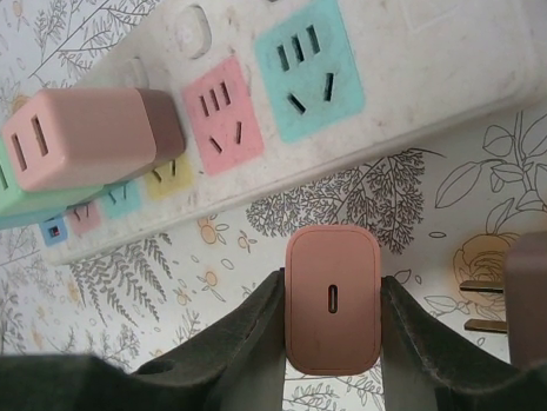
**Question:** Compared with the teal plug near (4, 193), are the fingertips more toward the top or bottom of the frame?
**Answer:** bottom

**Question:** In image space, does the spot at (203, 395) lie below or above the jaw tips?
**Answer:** below

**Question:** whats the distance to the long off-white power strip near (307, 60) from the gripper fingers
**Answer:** 69 mm

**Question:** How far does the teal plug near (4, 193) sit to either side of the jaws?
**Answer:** left: 127 mm

